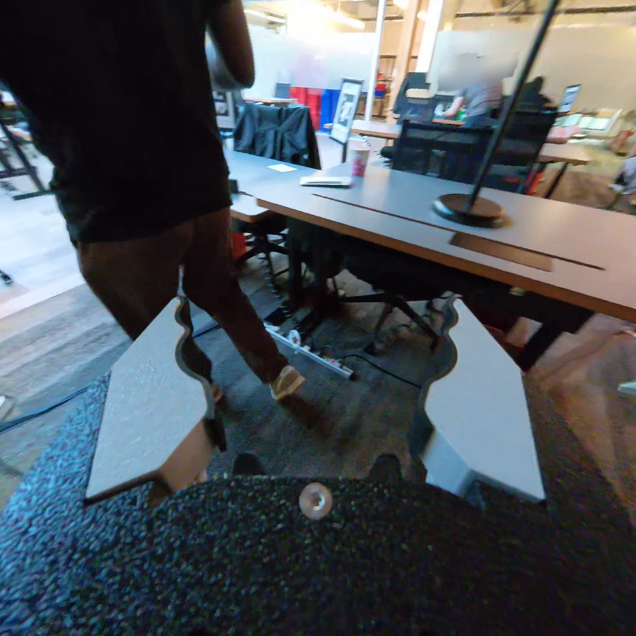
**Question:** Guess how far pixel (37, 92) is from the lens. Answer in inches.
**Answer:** 16.1 in

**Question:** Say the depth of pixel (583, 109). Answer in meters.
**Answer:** 4.603 m

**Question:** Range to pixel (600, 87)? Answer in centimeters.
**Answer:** 433.9 cm

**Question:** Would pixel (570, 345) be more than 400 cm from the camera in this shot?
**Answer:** no

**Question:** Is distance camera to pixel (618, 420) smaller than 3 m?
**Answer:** yes

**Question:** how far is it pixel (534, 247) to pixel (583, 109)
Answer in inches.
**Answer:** 254.7 in

